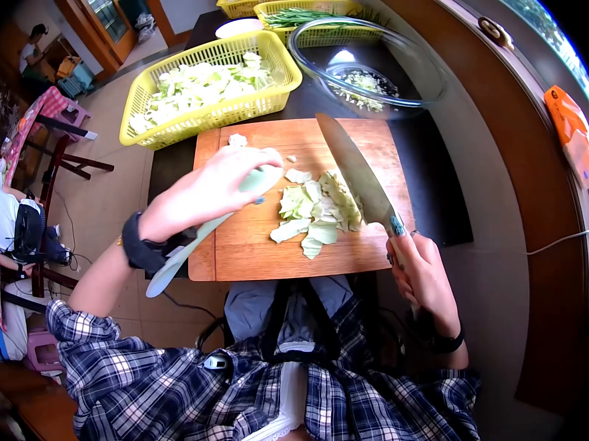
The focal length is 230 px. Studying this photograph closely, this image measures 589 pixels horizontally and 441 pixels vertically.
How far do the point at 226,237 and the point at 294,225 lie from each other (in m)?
0.10

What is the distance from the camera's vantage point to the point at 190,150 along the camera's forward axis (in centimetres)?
39.5

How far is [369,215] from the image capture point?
29.1 centimetres

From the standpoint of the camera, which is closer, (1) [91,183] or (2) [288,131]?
(2) [288,131]

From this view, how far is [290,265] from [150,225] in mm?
188

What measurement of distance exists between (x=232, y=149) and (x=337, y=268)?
0.20 metres

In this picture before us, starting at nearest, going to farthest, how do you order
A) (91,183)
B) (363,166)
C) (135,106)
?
(363,166)
(135,106)
(91,183)

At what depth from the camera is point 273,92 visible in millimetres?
321

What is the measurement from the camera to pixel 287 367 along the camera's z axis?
1.102ft

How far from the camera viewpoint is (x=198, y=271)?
29.7 cm

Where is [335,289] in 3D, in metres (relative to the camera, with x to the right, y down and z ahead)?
(0.107, 0.178, 0.564)

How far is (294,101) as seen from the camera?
0.42m

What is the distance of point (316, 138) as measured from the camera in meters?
0.36

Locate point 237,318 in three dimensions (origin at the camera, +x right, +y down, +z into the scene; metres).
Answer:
(-0.146, 0.258, 0.540)

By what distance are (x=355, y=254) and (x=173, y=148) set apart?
38.4 cm

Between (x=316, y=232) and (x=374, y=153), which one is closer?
(x=316, y=232)

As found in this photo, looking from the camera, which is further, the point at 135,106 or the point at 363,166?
the point at 135,106

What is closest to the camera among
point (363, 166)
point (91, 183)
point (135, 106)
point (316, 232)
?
point (363, 166)

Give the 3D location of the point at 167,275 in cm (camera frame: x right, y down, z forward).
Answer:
(-18.3, 7.9, 28.1)

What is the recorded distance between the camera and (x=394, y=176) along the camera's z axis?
33.8 cm

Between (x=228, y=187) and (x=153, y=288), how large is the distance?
0.664ft

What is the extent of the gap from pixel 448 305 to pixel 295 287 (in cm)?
42.6

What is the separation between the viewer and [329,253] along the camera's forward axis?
306mm
